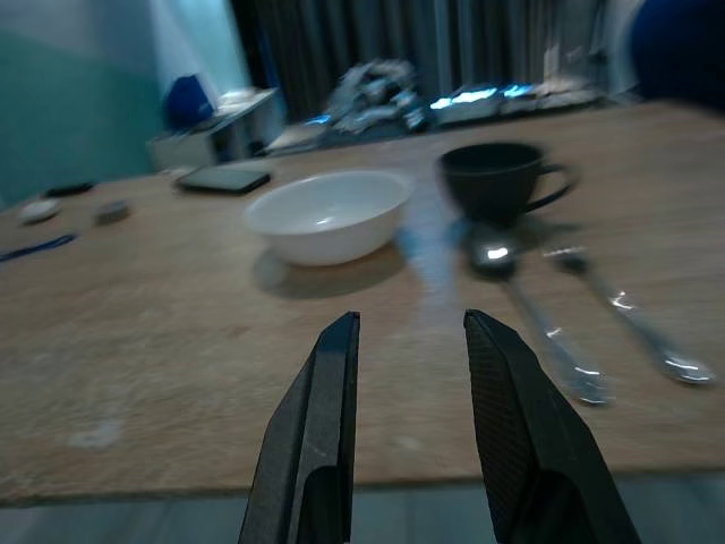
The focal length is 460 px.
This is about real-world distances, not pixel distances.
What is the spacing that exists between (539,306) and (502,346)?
0.239 m

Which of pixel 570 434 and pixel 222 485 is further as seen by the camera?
pixel 222 485

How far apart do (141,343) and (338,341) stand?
0.312 meters

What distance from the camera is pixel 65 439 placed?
270 millimetres

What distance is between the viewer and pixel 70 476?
244mm

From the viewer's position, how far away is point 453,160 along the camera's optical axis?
426 mm

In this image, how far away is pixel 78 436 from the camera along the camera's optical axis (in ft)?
0.887

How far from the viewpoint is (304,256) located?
0.393m

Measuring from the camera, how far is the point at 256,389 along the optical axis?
0.922ft

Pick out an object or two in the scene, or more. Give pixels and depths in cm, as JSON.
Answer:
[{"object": "bowl", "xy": [330, 213], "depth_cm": 46.6}]

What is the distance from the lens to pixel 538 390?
0.077 meters

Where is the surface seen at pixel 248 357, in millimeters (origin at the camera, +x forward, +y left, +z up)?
(311, 74, -61)

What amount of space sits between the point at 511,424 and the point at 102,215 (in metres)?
0.722

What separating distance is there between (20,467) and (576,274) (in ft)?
1.194

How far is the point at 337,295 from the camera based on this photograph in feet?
1.205

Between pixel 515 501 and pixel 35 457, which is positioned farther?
pixel 35 457

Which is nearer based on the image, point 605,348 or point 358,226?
point 605,348

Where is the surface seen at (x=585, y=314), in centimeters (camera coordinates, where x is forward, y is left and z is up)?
(29.3, -14.1, -3.0)
